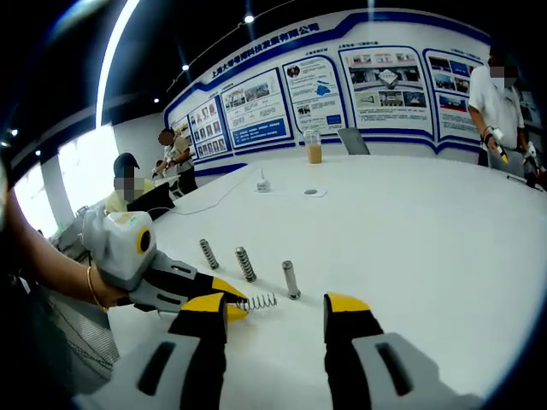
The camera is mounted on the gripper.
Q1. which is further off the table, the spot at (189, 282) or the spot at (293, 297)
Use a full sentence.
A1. The one that's higher is the spot at (189, 282).

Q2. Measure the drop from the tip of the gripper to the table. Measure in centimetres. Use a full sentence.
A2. The fingertips are 8.4 cm off the table.

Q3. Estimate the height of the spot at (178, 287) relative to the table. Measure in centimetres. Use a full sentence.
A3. Measured up from the table, the spot at (178, 287) is at 5.9 cm.

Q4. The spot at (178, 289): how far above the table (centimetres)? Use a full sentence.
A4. The spot at (178, 289) is 5.7 cm above the table.

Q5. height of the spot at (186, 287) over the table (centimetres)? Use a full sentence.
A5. Measured up from the table, the spot at (186, 287) is at 5.6 cm.

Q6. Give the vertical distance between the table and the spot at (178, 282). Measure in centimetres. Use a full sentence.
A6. Relative to the table, the height of the spot at (178, 282) is 6.4 cm.

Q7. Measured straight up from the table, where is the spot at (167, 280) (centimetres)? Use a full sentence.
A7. Measured up from the table, the spot at (167, 280) is at 7.1 cm.

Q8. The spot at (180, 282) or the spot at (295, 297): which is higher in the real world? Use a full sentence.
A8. The one that's higher is the spot at (180, 282).

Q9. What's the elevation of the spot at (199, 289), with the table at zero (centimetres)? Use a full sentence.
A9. Measured up from the table, the spot at (199, 289) is at 5.1 cm.

